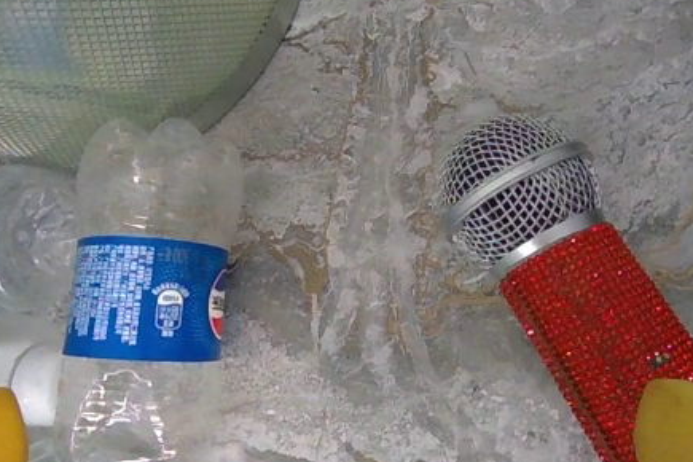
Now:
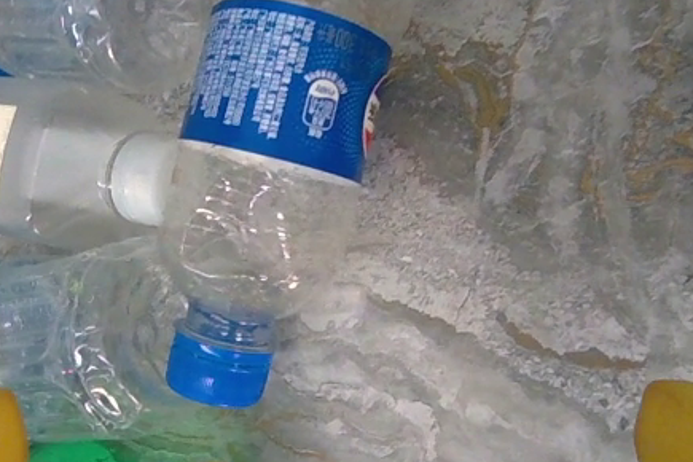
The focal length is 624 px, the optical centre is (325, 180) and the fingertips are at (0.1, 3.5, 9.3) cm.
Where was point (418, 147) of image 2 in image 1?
[265, 316]
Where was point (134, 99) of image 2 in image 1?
[28, 314]
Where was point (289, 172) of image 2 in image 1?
[151, 369]
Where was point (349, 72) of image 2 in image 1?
[188, 279]
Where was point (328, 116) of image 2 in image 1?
[176, 318]
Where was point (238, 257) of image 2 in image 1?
[119, 446]
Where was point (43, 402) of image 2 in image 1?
out of view
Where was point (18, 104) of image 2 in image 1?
out of view
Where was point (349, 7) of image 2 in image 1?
[181, 229]
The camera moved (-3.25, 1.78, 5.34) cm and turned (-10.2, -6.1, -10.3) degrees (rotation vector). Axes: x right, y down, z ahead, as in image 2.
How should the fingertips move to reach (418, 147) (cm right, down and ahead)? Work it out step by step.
Same point in image 1: (265, 316)
Lens distortion: small
Without the rotation = (265, 316) rotated by (10.2, 6.1, 10.3) degrees = (319, 196)
Parallax in x = 319 − 418 = -99 px
Pixels from centre = 319 − 325 = -6 px
Depth = (focal length × move right − pixels from centre × move ahead) / parallax = (624 × (-3.25) − (-6) × 5.34) / (-99) = (-2028 − (-32.04)) / (-99) = -1995.96 / (-99) = 20.2 cm
Right of the camera = (x − centre x) × depth / focal length = (418 − 325) × 20.2 / 624 = 3.0 cm
Down from the camera = (y − centre y) × depth / focal length = (147 − 180) × 20.2 / 624 = -1.1 cm
Offset = (right, down, depth) − fingertips = (3.0, -1.1, 20.2) − (0.1, 3.5, 9.3) = (2.9, -4.6, 10.9) cm
Between the fingers? no
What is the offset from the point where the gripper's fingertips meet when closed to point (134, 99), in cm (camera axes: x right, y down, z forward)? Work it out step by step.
Same point in image 1: (28, 314)
Lens distortion: small
Without the rotation = (28, 314) rotated by (10.2, 6.1, 10.3) degrees = (101, 152)
Parallax in y = 152 − 99 = 53 px
Pixels from centre = 152 − 180 = -28 px
Depth = (focal length × move down − pixels from centre × move ahead) / parallax = (624 × 1.78 − (-28) × 5.34) / 53 = (1110.72 − (-149.52)) / 53 = 1260.24 / 53 = 23.8 cm
Right of the camera = (x − centre x) × depth / focal length = (134 − 325) × 23.8 / 624 = -7.3 cm
Down from the camera = (y − centre y) × depth / focal length = (99 − 180) × 23.8 / 624 = -3.1 cm
Offset = (right, down, depth) − fingertips = (-7.3, -3.1, 23.8) − (0.1, 3.5, 9.3) = (-7.4, -6.6, 14.5) cm
Between the fingers? no
